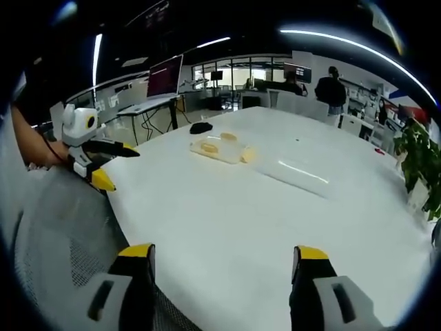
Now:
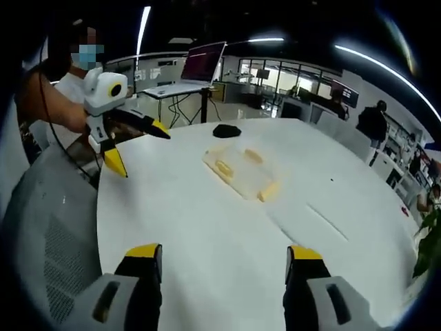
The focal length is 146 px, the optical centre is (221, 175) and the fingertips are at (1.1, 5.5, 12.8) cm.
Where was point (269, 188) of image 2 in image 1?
[248, 153]
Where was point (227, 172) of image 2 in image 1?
[213, 150]
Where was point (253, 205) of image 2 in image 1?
[239, 166]
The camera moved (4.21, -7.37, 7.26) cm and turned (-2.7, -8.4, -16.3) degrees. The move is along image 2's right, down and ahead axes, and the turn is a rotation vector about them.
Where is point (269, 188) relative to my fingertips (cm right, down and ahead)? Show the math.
Match in image 1: (248, 153)
Lens distortion: small
With the camera's turn undone = (248, 153) rotated by (2.7, 8.4, 16.3) degrees = (277, 157)
Disparity in y = 157 - 188 = -31 px
Pixels from centre = 157 - 175 = -18 px
Depth = (focal length * move down - pixels from centre * move ahead) / disparity = (146 * (-7.37) - (-18) * 7.26) / (-31) = (-1076.02 - (-130.68)) / (-31) = -945.34 / (-31) = 30.5 cm
Right of the camera ≈ 10.6 cm
Down from the camera ≈ 2.8 cm
Offset = (right, down, depth) - fingertips = (10.6, 2.8, 30.5) - (1.1, 5.5, 12.8) = (9.5, -2.7, 17.7) cm
Between the fingers? no
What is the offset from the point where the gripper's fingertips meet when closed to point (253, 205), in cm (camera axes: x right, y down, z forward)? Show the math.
Match in image 1: (239, 166)
Lens distortion: small
With the camera's turn undone = (239, 166) rotated by (2.7, 8.4, 16.3) degrees = (264, 167)
Disparity in y = 167 - 205 = -38 px
Pixels from centre = 167 - 175 = -8 px
Depth = (focal length * move down - pixels from centre * move ahead) / disparity = (146 * (-7.37) - (-8) * 7.26) / (-38) = (-1076.02 - (-58.08)) / (-38) = -1017.94 / (-38) = 26.8 cm
Right of the camera ≈ 6.2 cm
Down from the camera ≈ 5.6 cm
Offset = (right, down, depth) - fingertips = (6.2, 5.6, 26.8) - (1.1, 5.5, 12.8) = (5.1, 0.1, 14.0) cm
Between the fingers? no
